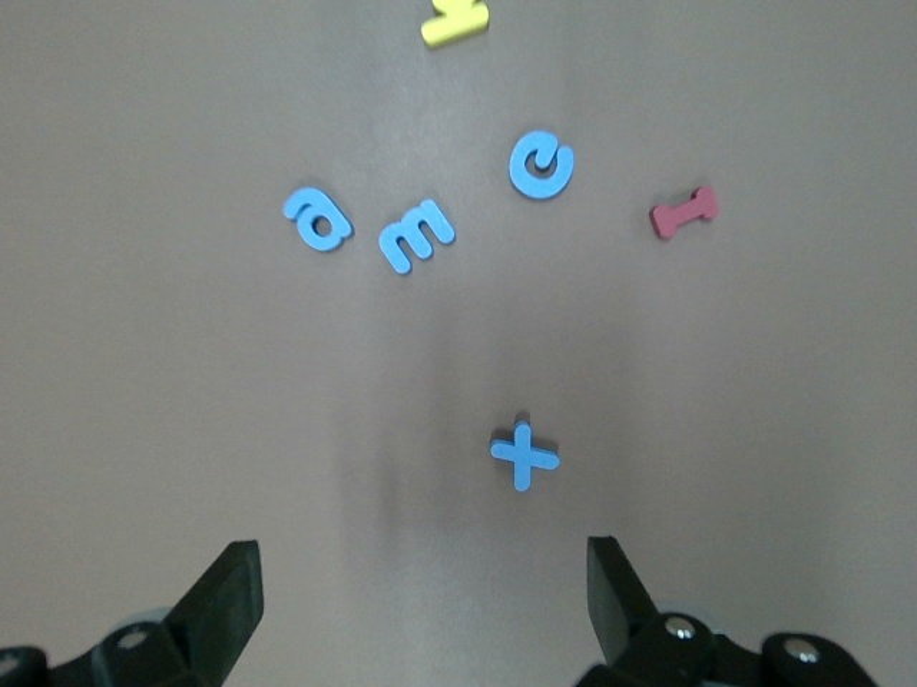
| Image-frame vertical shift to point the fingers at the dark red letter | up |
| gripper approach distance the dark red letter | 12.8 cm |
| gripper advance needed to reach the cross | 13.5 cm |
